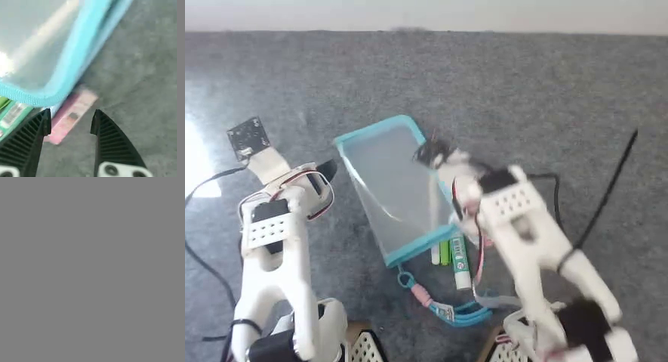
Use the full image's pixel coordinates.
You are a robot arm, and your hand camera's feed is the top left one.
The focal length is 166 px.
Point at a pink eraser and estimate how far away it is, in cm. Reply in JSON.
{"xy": [72, 117], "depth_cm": 15.2}
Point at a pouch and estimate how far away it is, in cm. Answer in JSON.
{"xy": [17, 44], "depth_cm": 14.4}
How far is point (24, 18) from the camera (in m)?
0.14
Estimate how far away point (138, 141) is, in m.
0.18
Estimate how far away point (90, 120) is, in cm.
17.0
